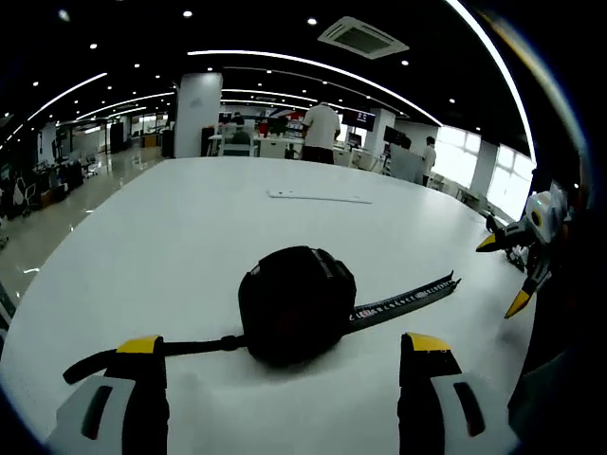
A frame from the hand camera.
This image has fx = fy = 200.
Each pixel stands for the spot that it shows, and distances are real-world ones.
The distance of pixel (414, 350) from pixel (419, 267) is about 22.0 centimetres.
The distance of pixel (380, 245) from pixel (455, 268) is about 15.6 centimetres.
The distance of pixel (171, 299) from pixel (288, 91) is about 645.6 centimetres.
Pixel (171, 299) lies at roughly 16.1 centimetres from the camera.
